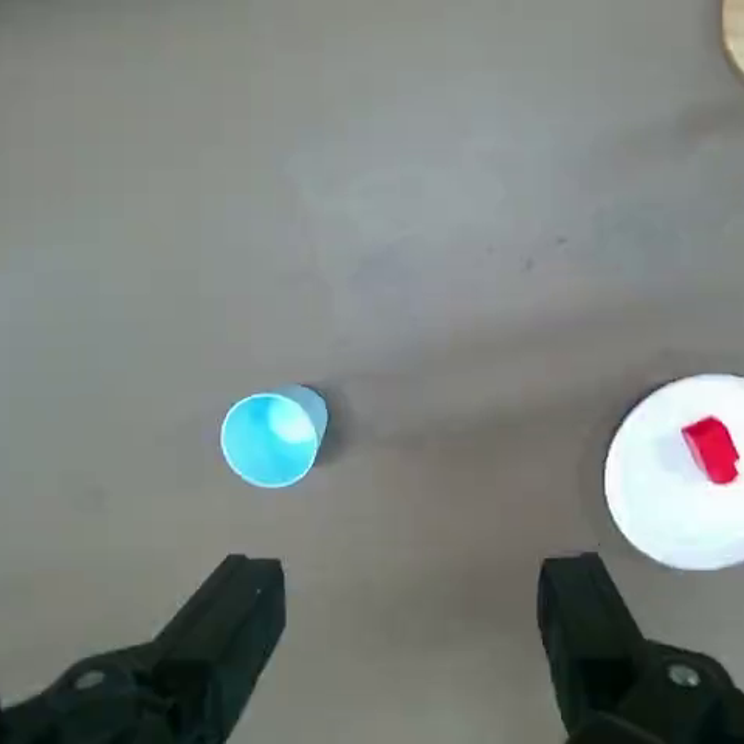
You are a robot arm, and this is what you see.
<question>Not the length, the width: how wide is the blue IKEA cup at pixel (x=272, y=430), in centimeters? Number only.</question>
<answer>8.3</answer>
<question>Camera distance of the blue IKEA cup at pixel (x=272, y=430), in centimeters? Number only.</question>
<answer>53.3</answer>
